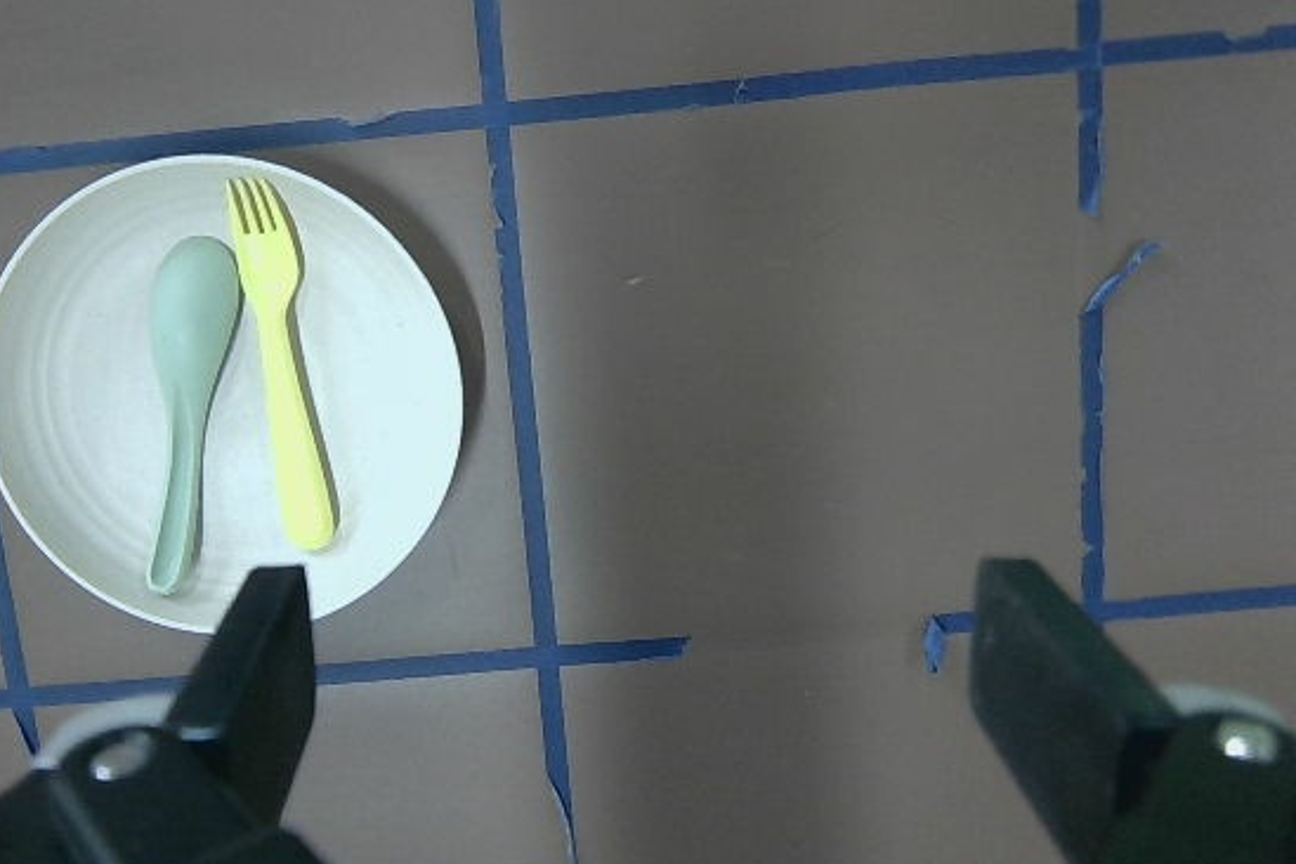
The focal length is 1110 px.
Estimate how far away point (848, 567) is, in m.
0.478
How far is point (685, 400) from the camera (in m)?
0.467
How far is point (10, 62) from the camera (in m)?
0.447
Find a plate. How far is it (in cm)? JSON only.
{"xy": [72, 402], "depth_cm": 46.6}
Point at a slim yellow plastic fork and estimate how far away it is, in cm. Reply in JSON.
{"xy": [265, 237], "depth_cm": 44.8}
